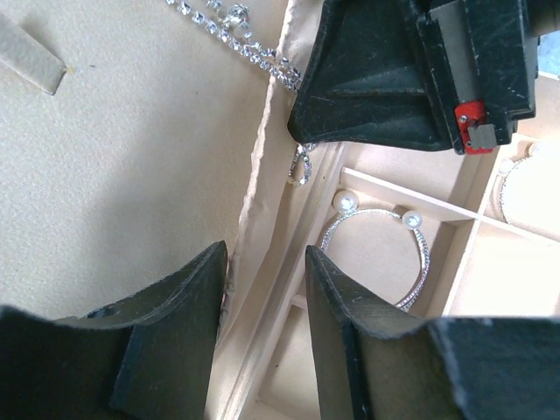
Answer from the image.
Query: Estimate, in the real 3D scene, the distance from the surface at <368, 319> to the surface at <171, 324>. (Unit: centimetres)
Result: 4.3 centimetres
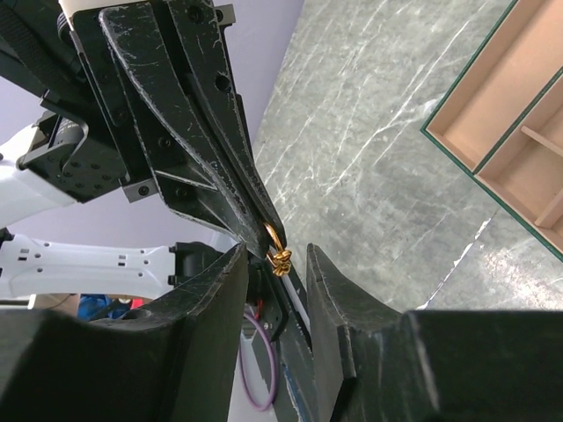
Query: Estimate, in the real 3D scene, the distance from the surface at <542, 216> to the surface at <405, 24>. (Unit: centimetres)
Result: 25.5 centimetres
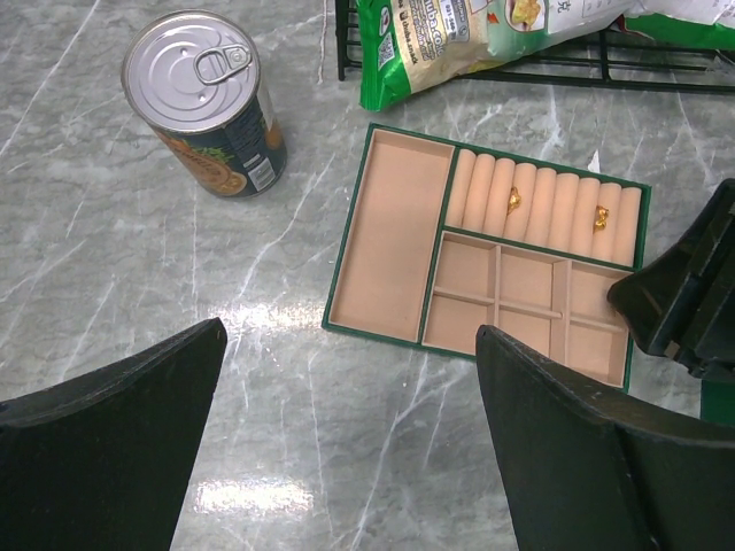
Query: Estimate, in the real 3D scene, the distance from the surface at <162, 269> to the surface at <689, 355>. (Unit: centimetres)
Result: 33.9 centimetres
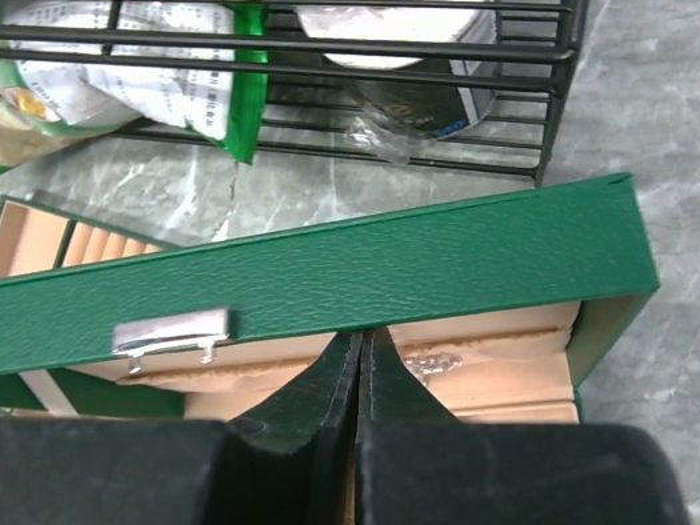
Query: Estimate, in the real 3D scene, the distance from the surface at <326, 315> to the surface at <179, 60>. (Unit: centimetres)
Result: 17.3 centimetres
